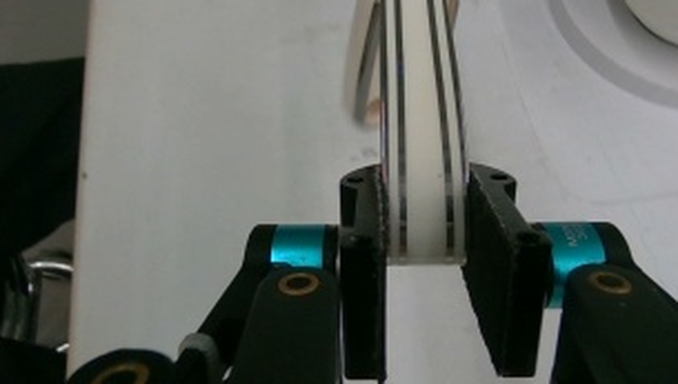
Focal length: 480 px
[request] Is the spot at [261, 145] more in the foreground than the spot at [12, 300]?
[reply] yes
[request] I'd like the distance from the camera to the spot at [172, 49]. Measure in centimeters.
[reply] 31.6 cm
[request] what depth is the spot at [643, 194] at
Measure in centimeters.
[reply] 26.1 cm
